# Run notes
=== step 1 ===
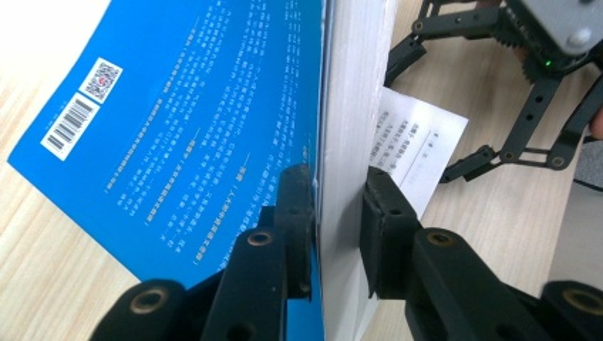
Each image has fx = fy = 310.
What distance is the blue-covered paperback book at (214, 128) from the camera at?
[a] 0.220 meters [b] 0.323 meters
a
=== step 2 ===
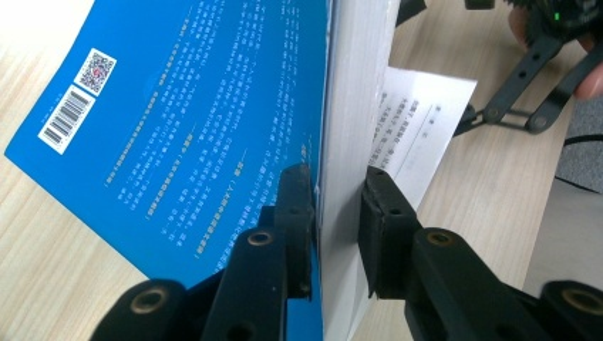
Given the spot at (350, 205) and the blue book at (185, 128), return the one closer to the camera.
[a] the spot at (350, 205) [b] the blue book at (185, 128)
a
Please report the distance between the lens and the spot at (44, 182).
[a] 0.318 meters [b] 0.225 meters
b
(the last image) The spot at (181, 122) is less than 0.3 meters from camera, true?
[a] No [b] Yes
b
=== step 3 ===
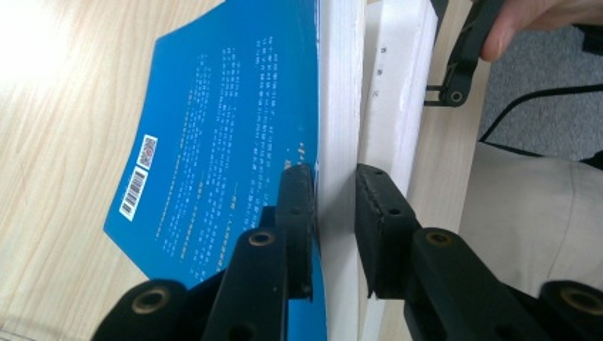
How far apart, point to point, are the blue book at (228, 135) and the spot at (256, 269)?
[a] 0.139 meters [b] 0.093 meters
a
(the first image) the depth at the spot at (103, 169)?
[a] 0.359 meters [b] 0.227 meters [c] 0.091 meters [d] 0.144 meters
b
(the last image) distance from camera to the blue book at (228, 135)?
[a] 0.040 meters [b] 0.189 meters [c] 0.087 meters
b
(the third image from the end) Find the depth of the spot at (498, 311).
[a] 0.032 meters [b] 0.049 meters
b
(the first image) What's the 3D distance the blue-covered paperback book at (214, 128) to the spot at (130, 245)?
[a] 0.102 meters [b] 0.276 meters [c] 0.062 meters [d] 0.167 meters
a
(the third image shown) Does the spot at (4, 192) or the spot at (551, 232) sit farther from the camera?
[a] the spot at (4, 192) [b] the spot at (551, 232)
b
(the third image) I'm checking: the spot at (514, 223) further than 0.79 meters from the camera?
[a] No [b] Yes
a
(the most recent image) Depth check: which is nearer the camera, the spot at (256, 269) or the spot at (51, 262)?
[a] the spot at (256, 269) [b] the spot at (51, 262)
a
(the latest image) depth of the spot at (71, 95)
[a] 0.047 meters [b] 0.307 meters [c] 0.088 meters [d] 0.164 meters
b
